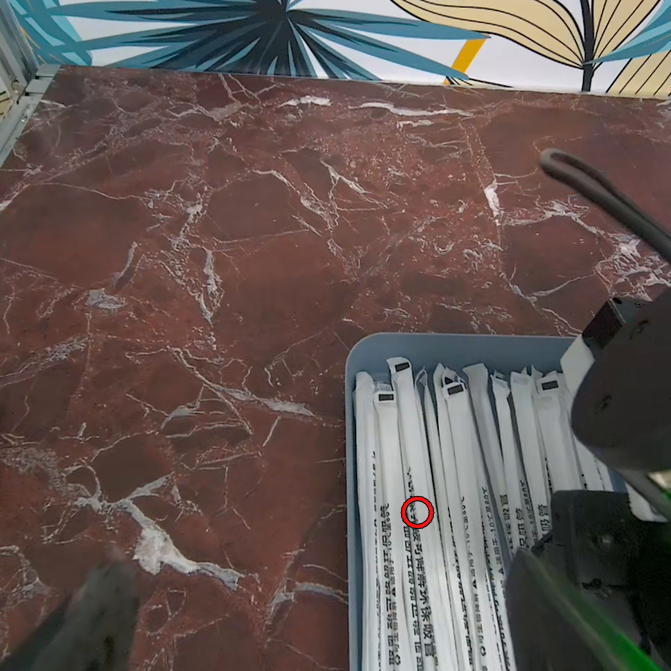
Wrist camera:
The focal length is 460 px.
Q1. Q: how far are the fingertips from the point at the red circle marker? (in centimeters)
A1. approximately 19.9 centimetres

